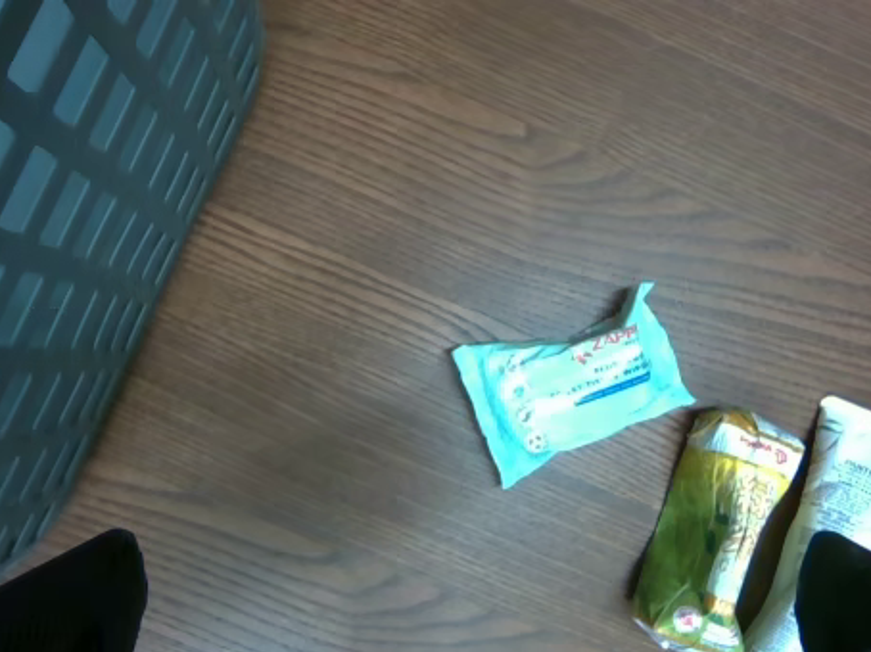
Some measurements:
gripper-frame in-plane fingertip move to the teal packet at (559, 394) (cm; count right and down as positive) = [5.4, 10.4]
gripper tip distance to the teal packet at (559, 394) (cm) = 25.9
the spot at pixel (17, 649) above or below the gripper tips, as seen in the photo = below
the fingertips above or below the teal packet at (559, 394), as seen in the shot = below
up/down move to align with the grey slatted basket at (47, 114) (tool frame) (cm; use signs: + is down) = -5.5
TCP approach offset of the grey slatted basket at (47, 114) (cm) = 11.8
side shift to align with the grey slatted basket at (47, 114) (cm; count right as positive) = -11.9
